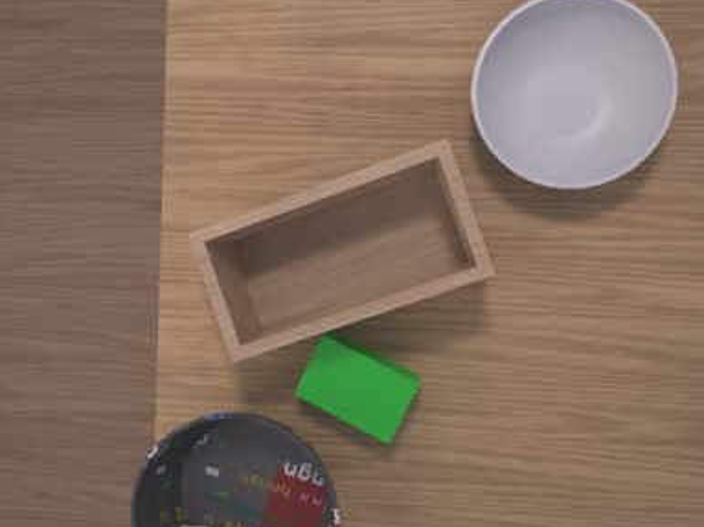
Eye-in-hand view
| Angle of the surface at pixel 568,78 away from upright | 90° |
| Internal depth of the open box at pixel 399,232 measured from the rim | 70 mm |
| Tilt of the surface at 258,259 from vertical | 90° |
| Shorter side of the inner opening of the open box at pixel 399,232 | 71 mm |
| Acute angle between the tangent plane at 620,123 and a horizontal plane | 40° |
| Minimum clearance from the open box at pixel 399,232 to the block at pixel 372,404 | 5 mm |
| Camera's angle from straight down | 5° |
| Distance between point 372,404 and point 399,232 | 123 mm |
